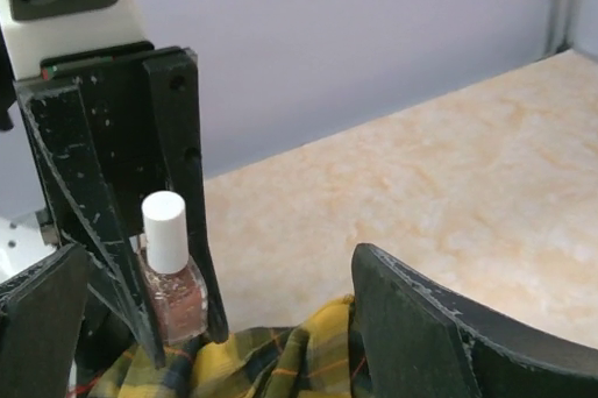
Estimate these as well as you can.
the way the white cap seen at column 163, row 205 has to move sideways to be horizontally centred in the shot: right.
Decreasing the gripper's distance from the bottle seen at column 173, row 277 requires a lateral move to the left.
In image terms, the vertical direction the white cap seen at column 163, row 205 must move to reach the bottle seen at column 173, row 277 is down.
